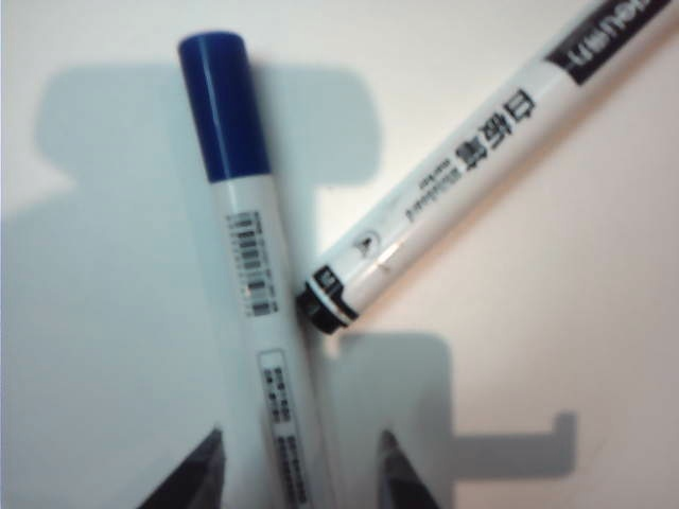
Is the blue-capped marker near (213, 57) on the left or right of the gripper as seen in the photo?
Confirmed: left.

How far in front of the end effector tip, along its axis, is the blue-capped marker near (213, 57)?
Still 47 millimetres.

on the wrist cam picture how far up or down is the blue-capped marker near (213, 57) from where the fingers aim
Just 66 millimetres up.

